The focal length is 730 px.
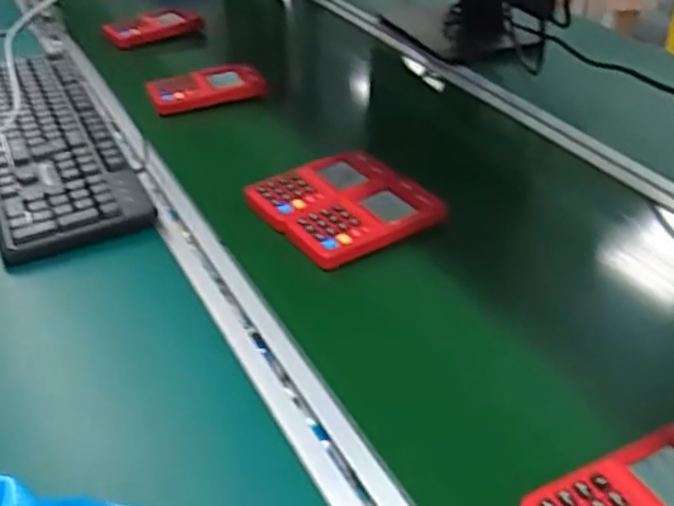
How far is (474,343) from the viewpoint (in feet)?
4.080

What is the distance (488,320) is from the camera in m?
1.185

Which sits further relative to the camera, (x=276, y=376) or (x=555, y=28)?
(x=555, y=28)

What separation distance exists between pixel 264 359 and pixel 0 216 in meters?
0.283

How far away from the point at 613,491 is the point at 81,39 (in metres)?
1.056

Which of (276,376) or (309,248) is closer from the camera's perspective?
(276,376)

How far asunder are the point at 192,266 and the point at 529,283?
578mm

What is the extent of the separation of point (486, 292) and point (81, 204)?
0.678 m

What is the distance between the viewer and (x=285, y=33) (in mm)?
1400

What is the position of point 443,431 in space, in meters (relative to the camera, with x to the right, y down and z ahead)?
(0.199, 0.337, 1.356)

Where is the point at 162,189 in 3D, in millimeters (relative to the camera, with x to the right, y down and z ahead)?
(-184, -67, 763)

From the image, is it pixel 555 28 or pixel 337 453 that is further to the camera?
pixel 555 28

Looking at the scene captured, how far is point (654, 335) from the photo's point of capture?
1.004m

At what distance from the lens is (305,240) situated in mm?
639

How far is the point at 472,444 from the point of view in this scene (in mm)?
1284

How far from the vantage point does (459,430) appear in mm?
1288

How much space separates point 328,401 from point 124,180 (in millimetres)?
352

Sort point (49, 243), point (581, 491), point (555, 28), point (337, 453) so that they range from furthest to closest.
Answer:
point (555, 28) → point (49, 243) → point (337, 453) → point (581, 491)

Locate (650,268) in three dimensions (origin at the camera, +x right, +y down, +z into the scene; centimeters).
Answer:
(40.4, 2.1, 94.0)

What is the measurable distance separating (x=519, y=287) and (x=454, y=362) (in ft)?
0.848

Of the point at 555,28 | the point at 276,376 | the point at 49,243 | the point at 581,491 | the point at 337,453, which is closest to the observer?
the point at 581,491

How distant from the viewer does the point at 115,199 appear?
68.3cm

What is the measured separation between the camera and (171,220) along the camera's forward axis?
70.8 centimetres
